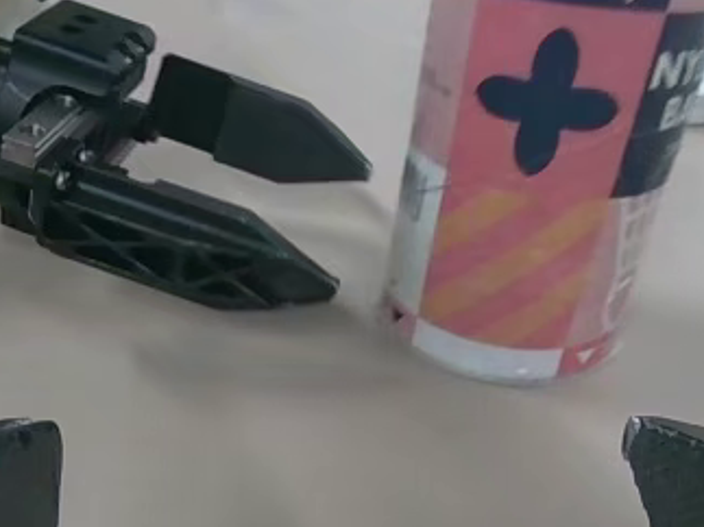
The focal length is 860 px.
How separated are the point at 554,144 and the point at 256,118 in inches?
4.57

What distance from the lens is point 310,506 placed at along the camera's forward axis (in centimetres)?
19.2

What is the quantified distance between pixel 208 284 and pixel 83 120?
0.06m

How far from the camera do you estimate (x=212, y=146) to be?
294mm

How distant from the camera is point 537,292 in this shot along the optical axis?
8.70 inches

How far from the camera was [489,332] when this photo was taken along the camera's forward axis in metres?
0.23

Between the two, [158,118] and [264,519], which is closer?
[264,519]

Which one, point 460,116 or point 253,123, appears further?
point 253,123

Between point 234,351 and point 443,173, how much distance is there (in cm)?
8.0

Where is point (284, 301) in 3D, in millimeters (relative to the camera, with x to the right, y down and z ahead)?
(-20, 11, 251)

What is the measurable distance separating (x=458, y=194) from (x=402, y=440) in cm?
6.5

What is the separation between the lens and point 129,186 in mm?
231

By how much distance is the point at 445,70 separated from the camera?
207 millimetres

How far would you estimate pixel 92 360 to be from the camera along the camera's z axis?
9.19 inches

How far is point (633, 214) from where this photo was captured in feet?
0.71

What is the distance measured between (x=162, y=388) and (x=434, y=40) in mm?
112

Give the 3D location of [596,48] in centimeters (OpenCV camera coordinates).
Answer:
(5.2, -4.5, 19.4)

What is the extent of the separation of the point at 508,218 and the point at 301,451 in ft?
0.25

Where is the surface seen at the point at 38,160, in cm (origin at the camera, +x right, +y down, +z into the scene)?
(-8.3, -2.7, 22.1)

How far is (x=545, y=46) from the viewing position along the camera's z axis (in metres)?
0.19

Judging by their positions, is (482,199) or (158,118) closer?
(482,199)
